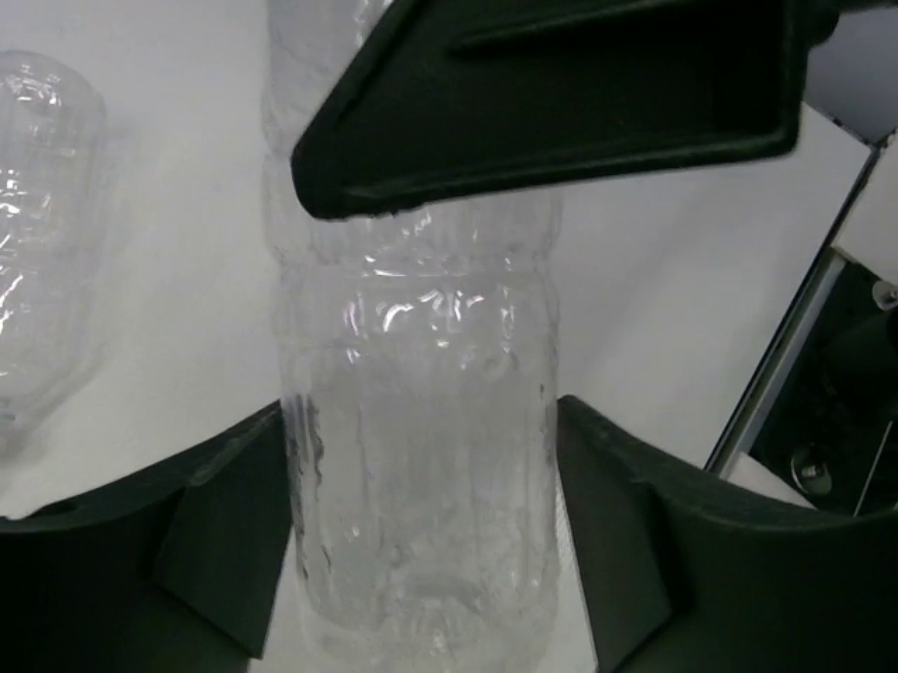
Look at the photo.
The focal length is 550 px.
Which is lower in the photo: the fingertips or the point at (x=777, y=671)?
the point at (x=777, y=671)
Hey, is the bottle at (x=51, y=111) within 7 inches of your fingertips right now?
no
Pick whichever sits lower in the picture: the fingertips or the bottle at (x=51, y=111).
the fingertips
